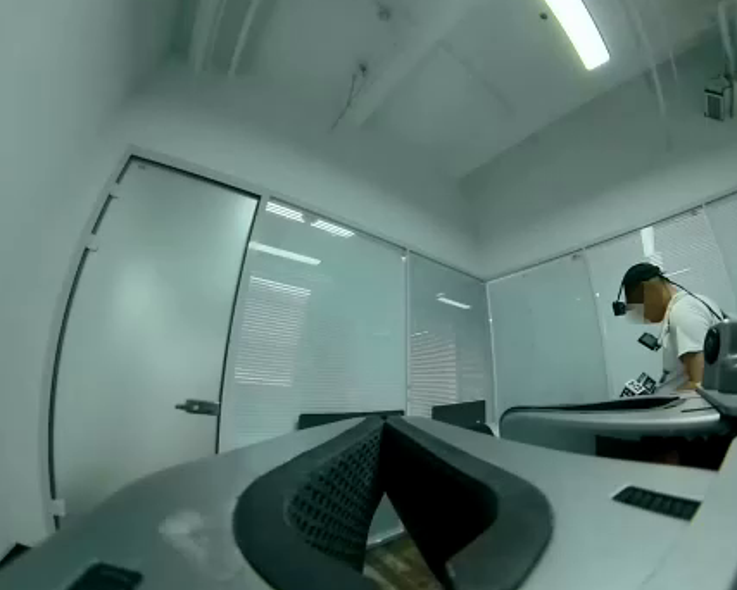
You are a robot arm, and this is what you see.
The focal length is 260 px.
### From where the camera sits, does the point at (560,333) lie nearer than the point at (151,297)?
No

### am i right that the point at (553,356) is further from camera than the point at (503,333)
No

### How far is the point at (503,333) away from the point at (560,333)? Use a full sentence.
The point at (503,333) and the point at (560,333) are 0.61m apart.

### Distance from camera: which is greater, the point at (472,321) or the point at (340,176)? Use a full sentence.
Between the point at (340,176) and the point at (472,321), the one that lies farther from the camera is the point at (472,321).

### So how far away from us is the point at (587,200) in this picture? Use a full sentence.
The range from the camera to the point at (587,200) is 1.99m.

### What is the distance between the point at (340,176) and the point at (151,297), measured point to point? Use a full sentence.
A straight line from the point at (340,176) to the point at (151,297) would be 1.60m long.

